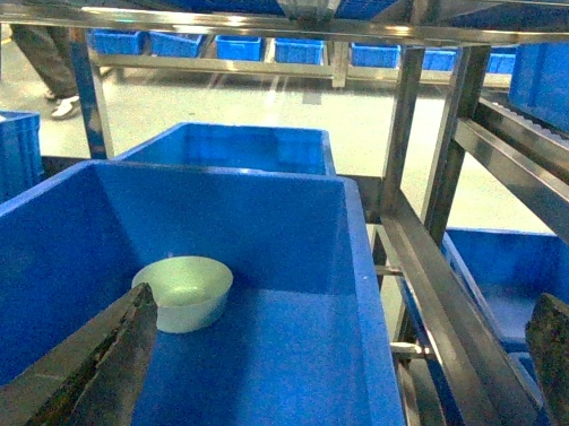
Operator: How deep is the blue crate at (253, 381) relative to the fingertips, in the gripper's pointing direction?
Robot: 0.240 m
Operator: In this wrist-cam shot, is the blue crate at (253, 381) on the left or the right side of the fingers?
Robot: Left
